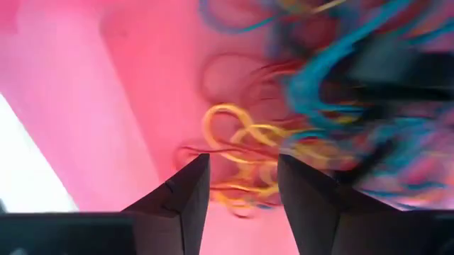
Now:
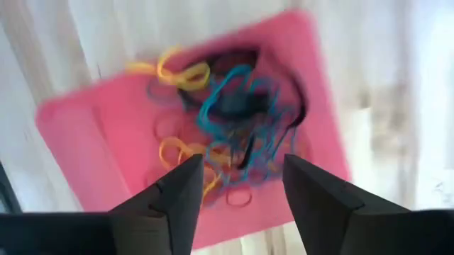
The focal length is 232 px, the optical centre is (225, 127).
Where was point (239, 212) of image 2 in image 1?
[231, 224]
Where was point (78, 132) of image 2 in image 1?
[21, 59]
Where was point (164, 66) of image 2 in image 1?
out of view
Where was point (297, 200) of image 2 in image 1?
on the gripper
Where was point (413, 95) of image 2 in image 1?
out of view
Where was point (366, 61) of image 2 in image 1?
out of view
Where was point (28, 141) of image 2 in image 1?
out of view
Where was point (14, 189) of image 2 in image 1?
out of view
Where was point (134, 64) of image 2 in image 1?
out of view
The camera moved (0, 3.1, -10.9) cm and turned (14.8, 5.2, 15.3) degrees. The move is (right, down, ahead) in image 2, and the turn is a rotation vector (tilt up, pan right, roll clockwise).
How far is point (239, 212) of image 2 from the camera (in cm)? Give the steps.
Match in image 1: (231, 224)
Lens distortion: small
Corrected for the turn = (231, 224) rotated by (-14.8, -5.2, -15.3) degrees = (248, 300)
Parallax in y = 300 − 212 = 88 px
Pixels from centre = 300 − 127 = 173 px
Depth = (focal length × move down − pixels from centre × move ahead) ÷ parallax = (232 × 3.1 − 173 × (-10.9)) ÷ 88 = (719.2 − (-1885.7)) ÷ 88 = 2604.9 ÷ 88 = 29.6 cm
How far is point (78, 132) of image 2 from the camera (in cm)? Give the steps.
Match in image 1: (21, 59)
Lens distortion: small
Corrected for the turn = (21, 59) rotated by (-14.8, -5.2, -15.3) degrees = (-20, 180)
Parallax in x = -20 − 78 = -98 px
Pixels from centre = -20 − 225 = -245 px
Depth = (focal length × move right − pixels from centre × move ahead) ÷ parallax = (232 × 0 − (-245) × (-10.9)) ÷ (-98) = (0 − 2670.5) ÷ (-98) = -2670.5 ÷ (-98) = 27.2 cm
